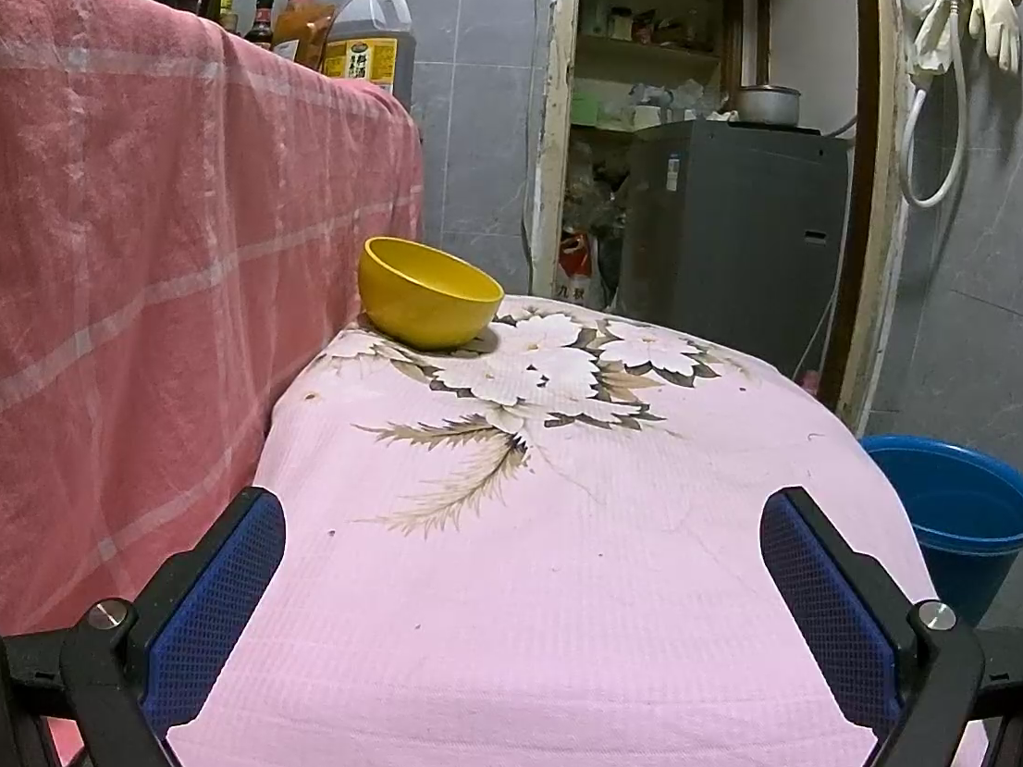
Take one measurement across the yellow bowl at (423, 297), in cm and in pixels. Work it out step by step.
True size ~ 12.2 cm
Edges: (359, 266), (485, 326)
Size in pixels = sqrt((485 - 359)**2 + (326 - 266)**2) = 140 px
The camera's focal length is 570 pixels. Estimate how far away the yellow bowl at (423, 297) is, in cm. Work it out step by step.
Depth = focal length * true size / size in pixels = 570 * 12.2 / 140 = 49.7 cm
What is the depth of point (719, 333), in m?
1.400
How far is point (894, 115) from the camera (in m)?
0.905
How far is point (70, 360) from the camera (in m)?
0.161
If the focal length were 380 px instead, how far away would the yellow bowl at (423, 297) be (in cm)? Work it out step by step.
Depth = focal length * true size / size in pixels = 380 * 12.2 / 140 = 33.1 cm
